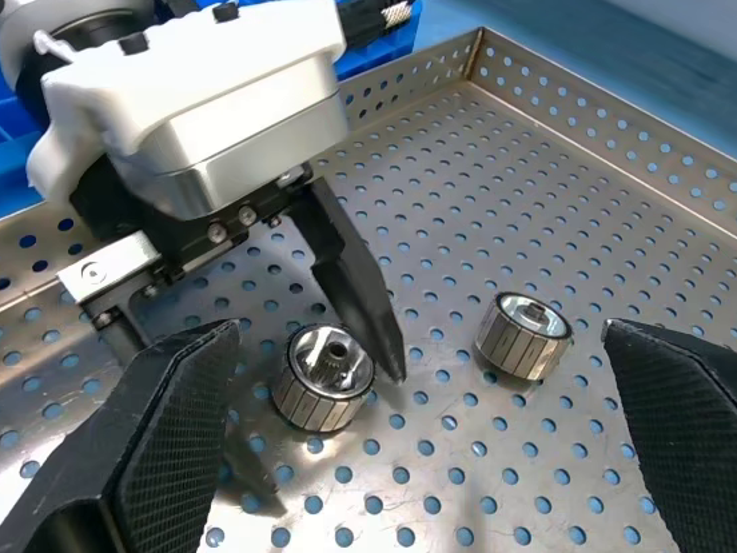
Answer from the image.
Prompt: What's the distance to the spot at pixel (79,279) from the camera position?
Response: The camera is 13.5 cm from the spot at pixel (79,279).

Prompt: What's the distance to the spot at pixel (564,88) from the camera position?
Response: The camera is 35.6 cm from the spot at pixel (564,88).

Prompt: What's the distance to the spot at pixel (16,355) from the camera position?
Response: The camera is 19.6 cm from the spot at pixel (16,355).

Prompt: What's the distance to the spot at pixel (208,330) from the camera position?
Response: The camera is 9.2 cm from the spot at pixel (208,330).

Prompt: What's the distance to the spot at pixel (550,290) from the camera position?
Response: The camera is 26.9 cm from the spot at pixel (550,290).

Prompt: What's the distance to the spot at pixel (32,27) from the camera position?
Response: The camera is 12.9 cm from the spot at pixel (32,27).

